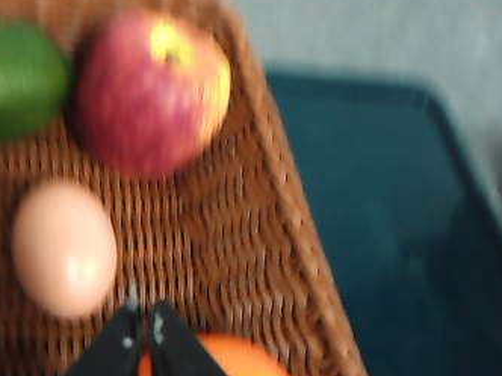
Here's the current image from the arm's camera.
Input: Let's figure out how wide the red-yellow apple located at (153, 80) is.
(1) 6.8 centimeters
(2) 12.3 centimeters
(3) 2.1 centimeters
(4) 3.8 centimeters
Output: (1)
